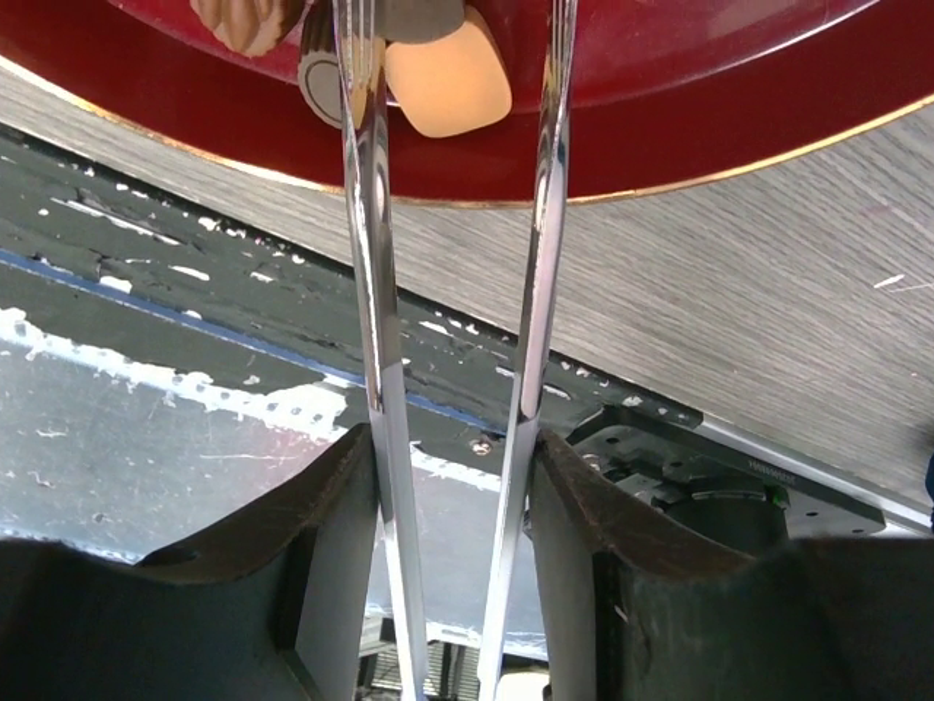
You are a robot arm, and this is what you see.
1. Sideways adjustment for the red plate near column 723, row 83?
Just about 6.3 centimeters to the right.
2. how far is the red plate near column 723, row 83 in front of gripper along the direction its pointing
6.0 centimeters forward.
